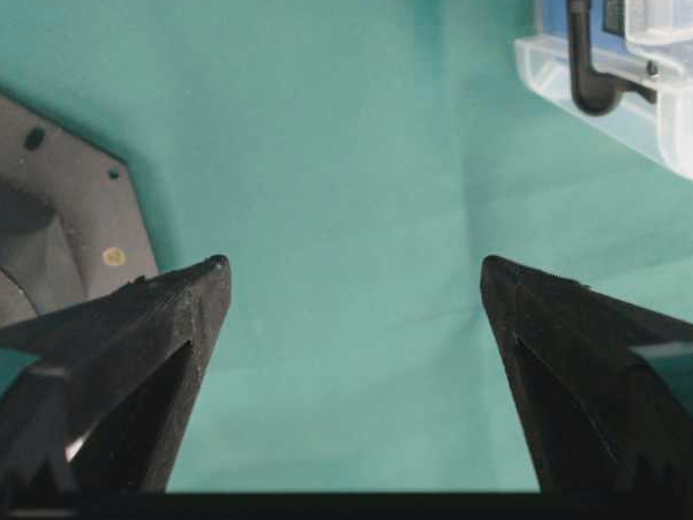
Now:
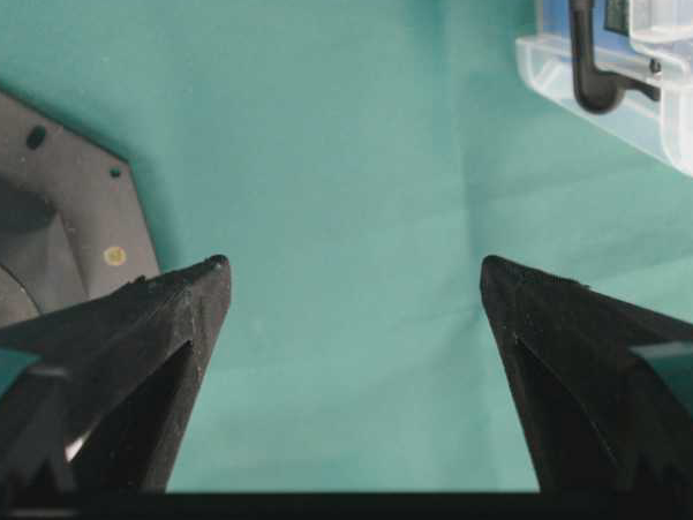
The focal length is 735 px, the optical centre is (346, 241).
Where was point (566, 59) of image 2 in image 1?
[564, 60]
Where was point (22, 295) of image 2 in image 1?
[20, 296]
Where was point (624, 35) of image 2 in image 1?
[621, 36]
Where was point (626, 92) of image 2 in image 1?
[624, 94]
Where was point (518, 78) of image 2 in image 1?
[517, 79]
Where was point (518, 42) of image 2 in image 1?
[517, 42]
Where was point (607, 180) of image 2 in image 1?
[606, 181]
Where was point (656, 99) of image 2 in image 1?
[653, 101]
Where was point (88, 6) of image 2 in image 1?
[86, 7]
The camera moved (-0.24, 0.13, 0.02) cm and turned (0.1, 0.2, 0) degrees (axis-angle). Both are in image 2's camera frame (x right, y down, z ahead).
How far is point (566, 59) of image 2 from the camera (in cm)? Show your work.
Same point in image 1: (564, 60)
Lens distortion: small
Without the rotation = (564, 60) rotated by (-0.1, -0.2, 0) degrees = (561, 62)
Parallax in x = 561 − 566 = -5 px, too small to triangulate
Depth by eye ≈ 35.3 cm
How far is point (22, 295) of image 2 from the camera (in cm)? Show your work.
Same point in image 1: (20, 296)
Lens distortion: small
Without the rotation = (20, 296) rotated by (-0.1, -0.2, 0) degrees = (17, 297)
Parallax in x = 17 − 22 = -5 px, too small to triangulate
Depth by eye ≈ 33.8 cm
